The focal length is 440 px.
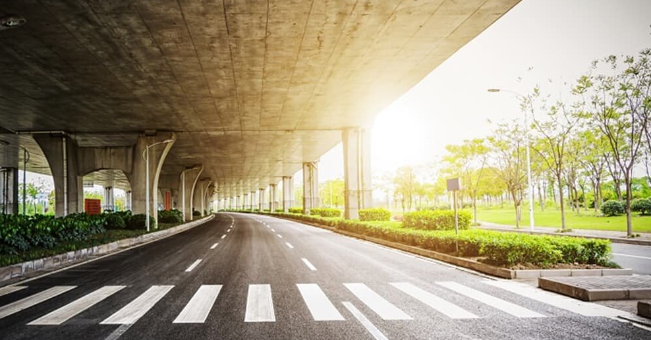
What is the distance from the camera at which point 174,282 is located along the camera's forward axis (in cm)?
1004

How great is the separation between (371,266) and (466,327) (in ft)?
21.3

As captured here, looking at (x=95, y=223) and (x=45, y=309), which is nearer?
(x=45, y=309)

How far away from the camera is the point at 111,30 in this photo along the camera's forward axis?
14.0 m

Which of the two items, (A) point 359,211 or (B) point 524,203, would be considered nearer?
(A) point 359,211

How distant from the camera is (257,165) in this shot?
58413 mm

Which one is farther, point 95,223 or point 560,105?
point 560,105

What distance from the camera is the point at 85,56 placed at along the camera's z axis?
53.5ft

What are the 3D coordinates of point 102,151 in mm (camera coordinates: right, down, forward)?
(-18994, -1595, 36971)

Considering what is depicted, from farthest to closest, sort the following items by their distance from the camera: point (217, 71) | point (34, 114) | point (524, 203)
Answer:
point (524, 203)
point (34, 114)
point (217, 71)

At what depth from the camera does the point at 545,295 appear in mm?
8517

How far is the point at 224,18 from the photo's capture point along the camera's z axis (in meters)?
13.3

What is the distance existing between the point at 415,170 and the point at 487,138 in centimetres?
3349

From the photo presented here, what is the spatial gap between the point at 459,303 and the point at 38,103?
24.6 m

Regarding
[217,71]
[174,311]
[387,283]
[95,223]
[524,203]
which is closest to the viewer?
[174,311]

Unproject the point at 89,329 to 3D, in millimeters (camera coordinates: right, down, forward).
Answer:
(-3309, 2244, 6056)

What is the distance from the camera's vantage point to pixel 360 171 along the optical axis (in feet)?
113

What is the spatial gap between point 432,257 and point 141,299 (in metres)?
9.66

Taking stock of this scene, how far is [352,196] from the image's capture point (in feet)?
112

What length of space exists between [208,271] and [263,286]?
2851mm

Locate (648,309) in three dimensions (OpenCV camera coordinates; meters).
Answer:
(4.90, 2.12, 6.91)

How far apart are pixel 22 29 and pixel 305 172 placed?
4736 centimetres

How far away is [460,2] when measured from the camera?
43.1 feet
